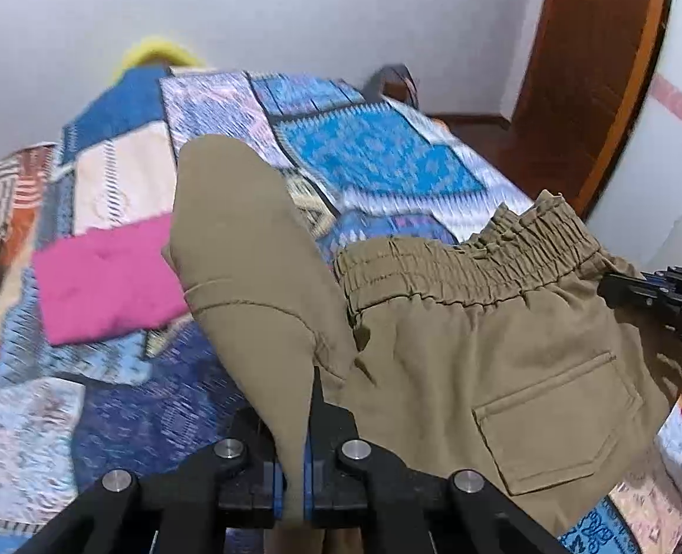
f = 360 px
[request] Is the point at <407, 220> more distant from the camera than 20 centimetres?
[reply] Yes
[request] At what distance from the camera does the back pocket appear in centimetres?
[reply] 14.9 centimetres
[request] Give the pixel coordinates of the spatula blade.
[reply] I'd need a view that shows the spatula blade, and this one doesn't.
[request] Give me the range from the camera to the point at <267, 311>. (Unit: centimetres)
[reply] 10.6 centimetres
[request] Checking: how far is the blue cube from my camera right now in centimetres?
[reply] This image doesn't seem to have a blue cube in it.
